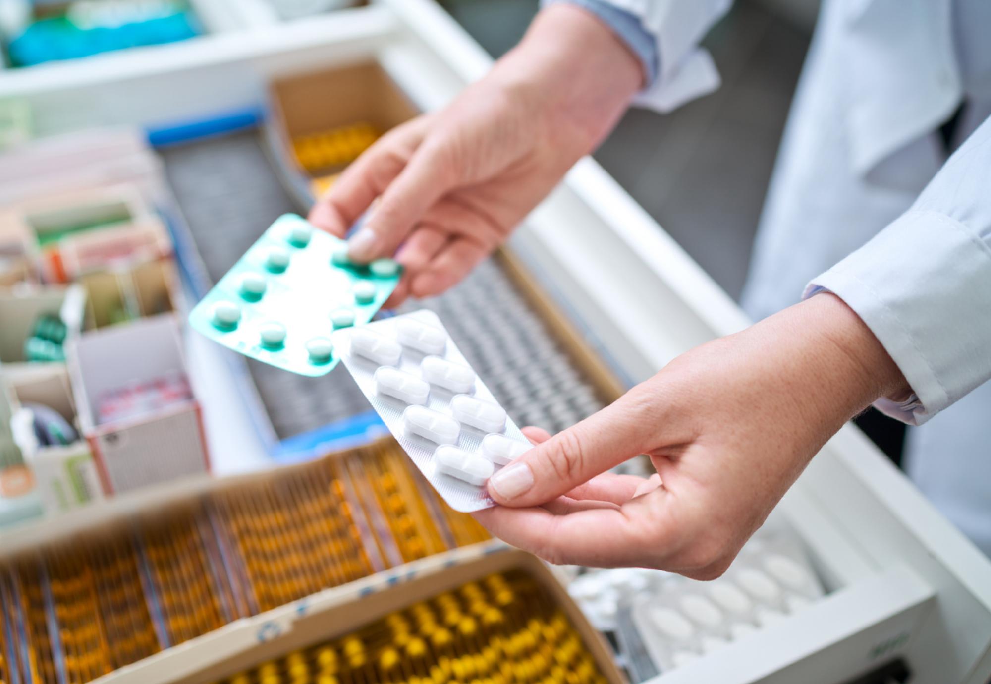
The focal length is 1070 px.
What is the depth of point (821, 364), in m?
0.379
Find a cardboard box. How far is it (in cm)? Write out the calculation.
Position in the image: (149, 427)
Edges: (116, 326), (155, 483)
Apparent size = sqrt((155 - 116)^2 + (483 - 326)^2) = 162 px
Real size: about 7.9 cm
Distance = focal length * real size / apparent size = 1070 * 7.9 / 162 = 52.2 cm
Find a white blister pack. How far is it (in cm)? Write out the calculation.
Position in the image: (432, 404)
Edges: (368, 323), (493, 503)
Apparent size = sqrt((493 - 368)^2 + (503 - 323)^2) = 219 px
Real size: about 8.3 cm
Distance = focal length * real size / apparent size = 1070 * 8.3 / 219 = 40.6 cm
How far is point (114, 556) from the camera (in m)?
0.497
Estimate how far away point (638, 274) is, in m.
0.577
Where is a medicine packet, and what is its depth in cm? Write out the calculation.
Position in the image: (292, 297)
Edges: (193, 327), (397, 265)
Apparent size = sqrt((397 - 193)^2 + (327 - 265)^2) = 213 px
Real size: about 9.1 cm
Distance = focal length * real size / apparent size = 1070 * 9.1 / 213 = 45.7 cm
